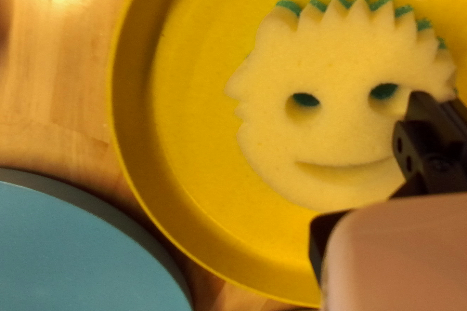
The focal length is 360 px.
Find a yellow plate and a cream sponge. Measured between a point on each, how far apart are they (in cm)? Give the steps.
Yellow plate: pixel (188, 154), depth ≈ 21.6 cm
Cream sponge: pixel (328, 133), depth ≈ 16.2 cm
Difference in the image plane ≈ 7.8 cm
Depth difference = 21.6 − 16.2 = 5.4 cm
Total distance = √(difference in the image plane² + depth difference²) = √(7.8² + 5.4²) = 9.5 cm
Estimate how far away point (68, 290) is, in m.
0.28
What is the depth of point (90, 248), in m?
0.26
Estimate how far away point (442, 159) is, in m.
0.11
